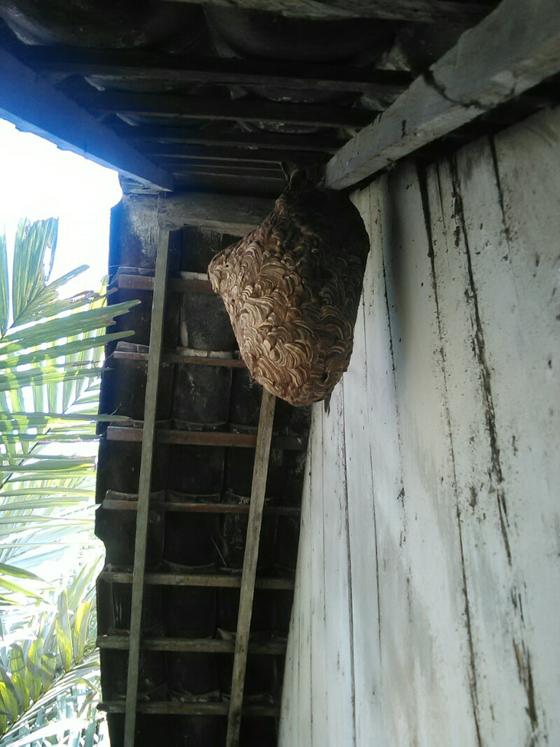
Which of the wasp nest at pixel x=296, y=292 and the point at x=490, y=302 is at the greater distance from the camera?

the wasp nest at pixel x=296, y=292

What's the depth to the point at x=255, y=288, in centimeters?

That's 157.2 centimeters.

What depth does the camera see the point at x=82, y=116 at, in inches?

It's 59.8 inches away.

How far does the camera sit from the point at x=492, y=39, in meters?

The camera is 1.119 meters from the point at x=492, y=39.

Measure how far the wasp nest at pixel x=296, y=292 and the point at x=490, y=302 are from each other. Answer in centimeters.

Estimated: 41.0 centimeters.

